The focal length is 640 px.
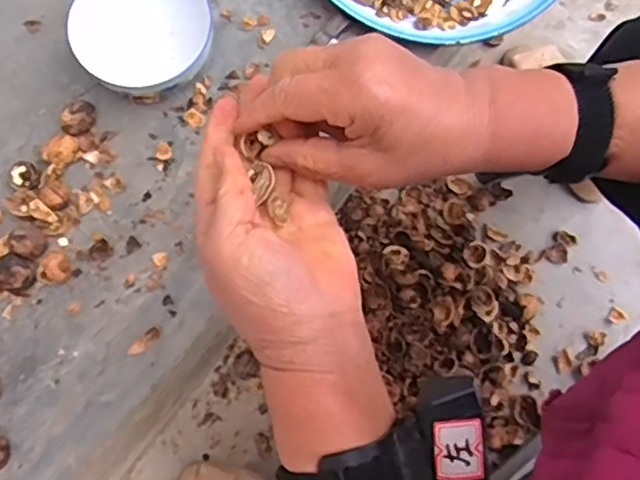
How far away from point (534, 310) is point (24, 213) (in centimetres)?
61.7

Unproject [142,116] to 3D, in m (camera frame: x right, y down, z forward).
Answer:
(-0.190, -0.135, 0.688)

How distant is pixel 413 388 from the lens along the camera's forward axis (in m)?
0.81

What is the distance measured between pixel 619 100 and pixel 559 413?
192 mm

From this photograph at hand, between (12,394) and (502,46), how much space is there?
2.506ft

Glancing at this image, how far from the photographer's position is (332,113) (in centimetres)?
31.8

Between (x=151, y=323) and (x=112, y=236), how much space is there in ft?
0.32

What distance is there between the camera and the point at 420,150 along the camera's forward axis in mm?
327

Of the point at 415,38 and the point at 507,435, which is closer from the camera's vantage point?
the point at 415,38

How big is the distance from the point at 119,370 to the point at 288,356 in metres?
0.37

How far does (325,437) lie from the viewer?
0.31m

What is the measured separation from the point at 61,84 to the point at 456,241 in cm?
51.6

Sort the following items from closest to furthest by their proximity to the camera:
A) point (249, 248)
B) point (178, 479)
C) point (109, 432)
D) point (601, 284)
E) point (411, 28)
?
1. point (249, 248)
2. point (109, 432)
3. point (411, 28)
4. point (178, 479)
5. point (601, 284)

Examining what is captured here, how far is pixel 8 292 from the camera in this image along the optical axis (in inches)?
25.55

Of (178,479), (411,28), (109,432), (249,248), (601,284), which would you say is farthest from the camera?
(601,284)

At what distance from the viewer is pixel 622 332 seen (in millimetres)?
851

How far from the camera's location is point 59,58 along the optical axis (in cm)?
69.3

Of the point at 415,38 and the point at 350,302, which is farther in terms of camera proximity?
the point at 415,38

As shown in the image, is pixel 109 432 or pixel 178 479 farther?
pixel 178 479

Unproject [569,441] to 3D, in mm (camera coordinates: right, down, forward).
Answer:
(148, 117, 388)

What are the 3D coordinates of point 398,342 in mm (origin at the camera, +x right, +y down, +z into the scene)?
(97, 123, 802)

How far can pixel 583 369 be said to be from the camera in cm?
83.9

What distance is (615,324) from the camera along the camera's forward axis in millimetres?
852
